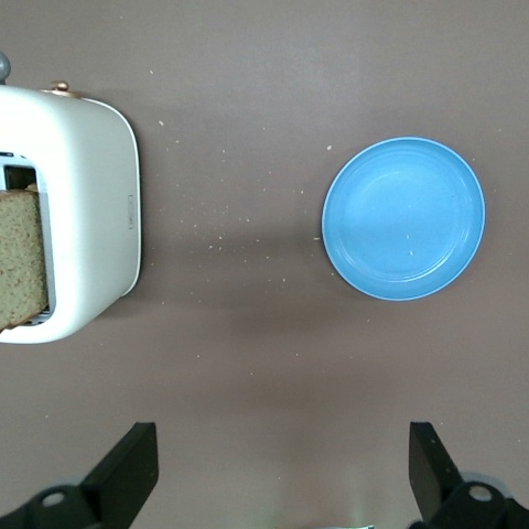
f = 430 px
> If the white toaster were pushed to the right in the image, would it end up nearer the photo's centre?
yes
> After turning this image 90 degrees to the left, is the white toaster in the bottom or top half?
bottom
> Which side of the photo is the blue plate at <405, 216> on, right or left?
right
